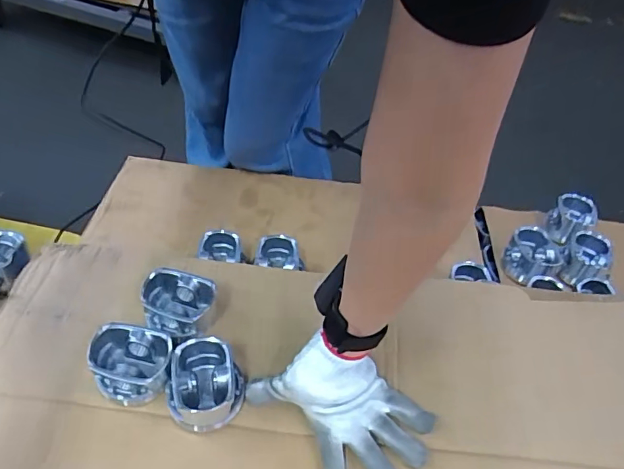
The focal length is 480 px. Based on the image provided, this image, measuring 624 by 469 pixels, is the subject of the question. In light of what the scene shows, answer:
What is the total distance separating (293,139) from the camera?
2.573 ft

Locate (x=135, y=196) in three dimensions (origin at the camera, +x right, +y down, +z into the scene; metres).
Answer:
(-0.272, -0.058, 0.741)

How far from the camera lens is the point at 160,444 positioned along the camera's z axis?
44.7 cm

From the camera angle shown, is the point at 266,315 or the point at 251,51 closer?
the point at 266,315

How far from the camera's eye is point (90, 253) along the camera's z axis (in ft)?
1.938

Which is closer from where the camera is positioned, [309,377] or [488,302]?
[309,377]

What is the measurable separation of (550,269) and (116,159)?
71.52 inches

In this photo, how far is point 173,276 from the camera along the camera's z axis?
20.56 inches

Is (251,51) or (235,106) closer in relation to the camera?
(251,51)

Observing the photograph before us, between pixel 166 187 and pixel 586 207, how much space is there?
26.00 inches

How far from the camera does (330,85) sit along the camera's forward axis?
0.833 metres

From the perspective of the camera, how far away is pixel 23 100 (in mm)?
1813

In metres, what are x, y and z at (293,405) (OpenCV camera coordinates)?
(-0.018, 0.170, 0.480)

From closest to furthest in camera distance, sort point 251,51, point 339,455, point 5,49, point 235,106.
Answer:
point 339,455, point 251,51, point 235,106, point 5,49

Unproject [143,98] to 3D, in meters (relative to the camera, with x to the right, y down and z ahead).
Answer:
(-0.600, -0.485, 1.717)

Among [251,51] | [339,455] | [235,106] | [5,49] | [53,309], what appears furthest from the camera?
[5,49]

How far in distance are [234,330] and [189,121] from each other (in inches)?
21.19

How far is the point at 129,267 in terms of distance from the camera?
578 millimetres

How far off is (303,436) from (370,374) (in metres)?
0.089

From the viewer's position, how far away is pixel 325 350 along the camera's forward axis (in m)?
0.455

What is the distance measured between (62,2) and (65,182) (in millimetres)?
643

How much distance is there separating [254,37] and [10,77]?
1577 millimetres

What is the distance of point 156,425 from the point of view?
0.456 m
